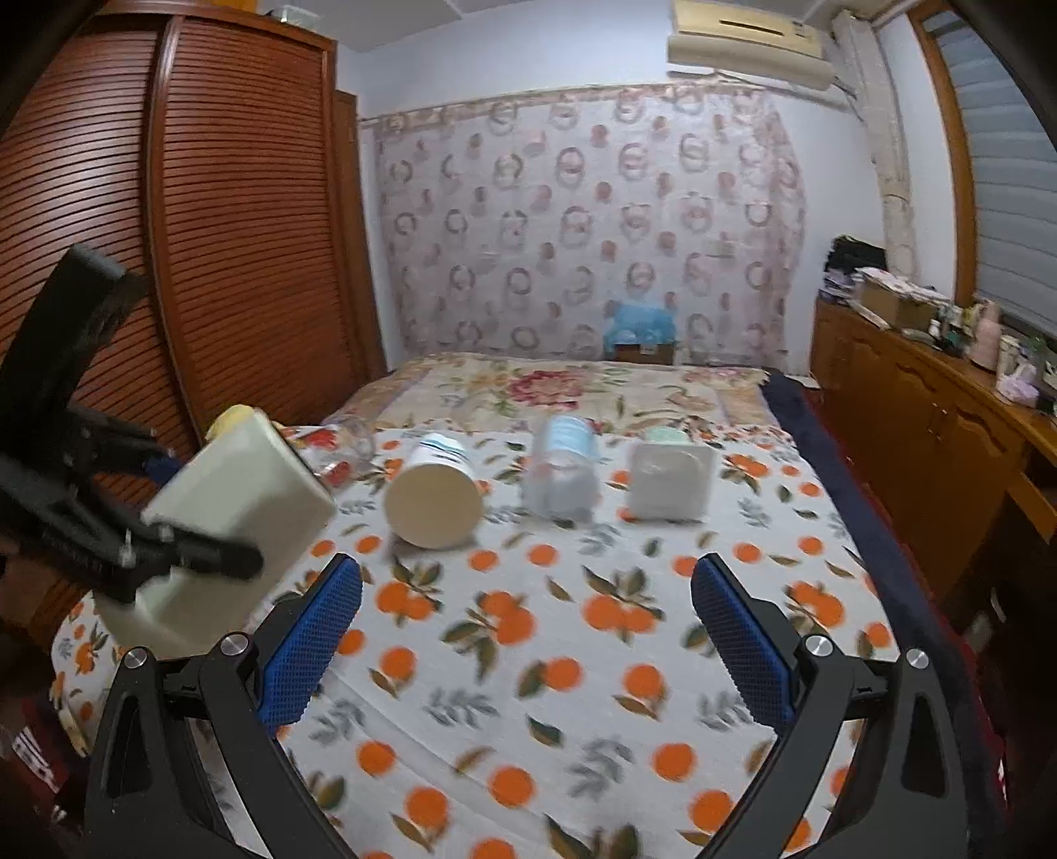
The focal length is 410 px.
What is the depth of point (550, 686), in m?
0.188
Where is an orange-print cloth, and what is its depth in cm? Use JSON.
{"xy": [530, 690], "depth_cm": 18.7}
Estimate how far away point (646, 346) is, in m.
1.916
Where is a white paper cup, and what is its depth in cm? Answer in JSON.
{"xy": [435, 505], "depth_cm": 27.8}
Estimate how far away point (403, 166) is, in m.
1.858
